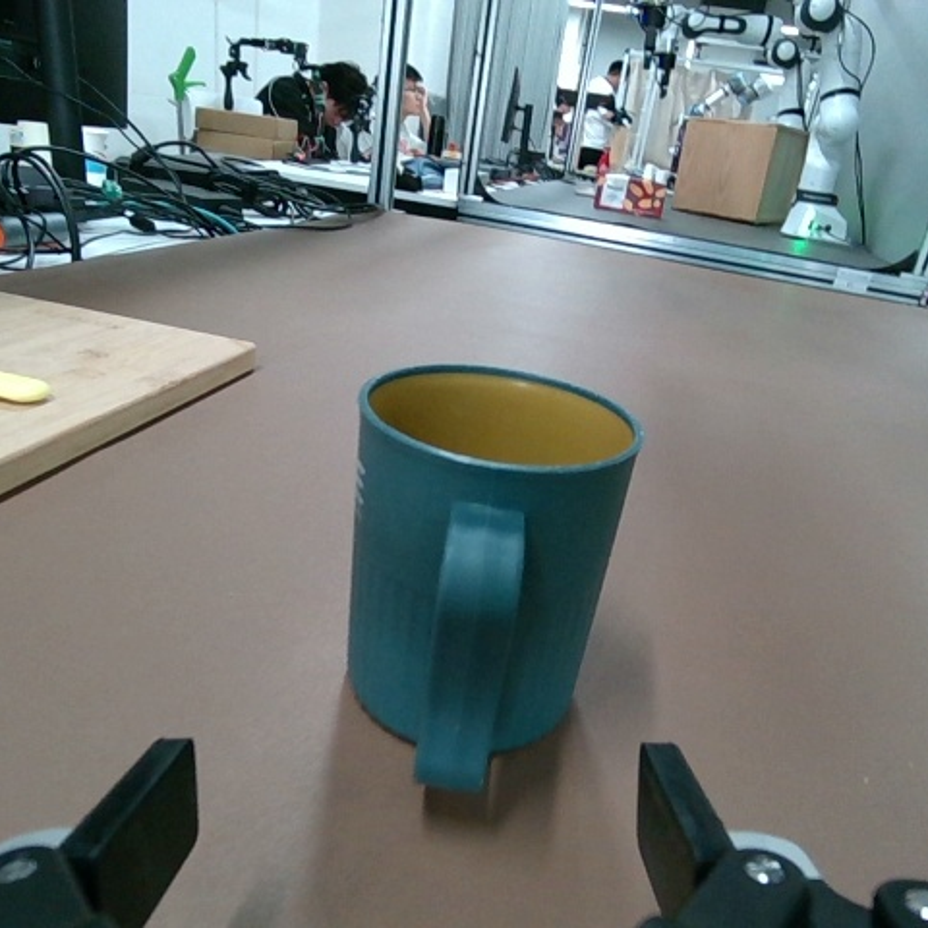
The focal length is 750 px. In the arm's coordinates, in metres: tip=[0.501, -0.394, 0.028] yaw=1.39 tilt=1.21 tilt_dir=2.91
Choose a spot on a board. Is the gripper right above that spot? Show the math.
Board: pixel (57, 430)
Spot straight below the gripper: (405, 875)
Offset right in the picture: about -0.177 m
Offset up in the picture: about 0.197 m
Picture right, in the arm's axes = (cos(yaw), sin(yaw)) = (cos(1.39), sin(1.39)) = (0.180, 0.984)
Picture up, in the arm's axes = (-sin(yaw), cos(yaw)) = (-0.984, 0.180)
Move = offset right * picture right + offset up * picture up = -0.177 * (0.180, 0.984) + 0.197 * (-0.984, 0.180) = (-0.226, -0.139) m
New position = tip + move = (0.501, -0.394) + (-0.226, -0.139) = (0.275, -0.533) m
Distance to move = sqrt((-0.226)^2 + (-0.139)^2) = 0.265 m
Lined up (within 0.02 m)? 0.265 >= 0.02, so no
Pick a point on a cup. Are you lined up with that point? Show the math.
Cup: pixel (490, 561)
Spot straight below the gripper: (405, 875)
Offset right in the picture: about 0.011 m
Offset up in the picture: about 0.023 m
Picture right, in the arm's axes = (cos(yaw), sin(yaw)) = (cos(1.39), sin(1.39)) = (0.180, 0.984)
Picture up, in the arm's axes = (-sin(yaw), cos(yaw)) = (-0.984, 0.180)
Move = offset right * picture right + offset up * picture up = 0.011 * (0.180, 0.984) + 0.023 * (-0.984, 0.180) = (-0.021, 0.015) m
New position = tip + move = (0.501, -0.394) + (-0.021, 0.015) = (0.480, -0.379) m
Distance to move = sqrt((-0.021)^2 + 0.015^2) = 0.026 m
Lined up (within 0.02 m)? 0.026 >= 0.02, so no
